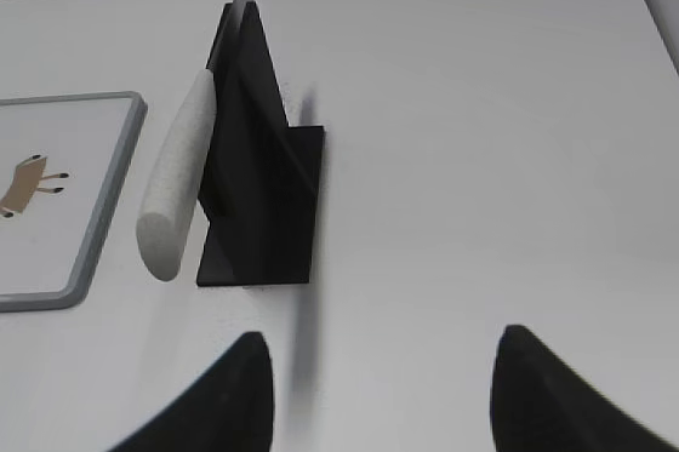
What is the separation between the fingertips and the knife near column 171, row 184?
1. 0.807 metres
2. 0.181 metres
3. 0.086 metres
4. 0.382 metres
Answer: 2
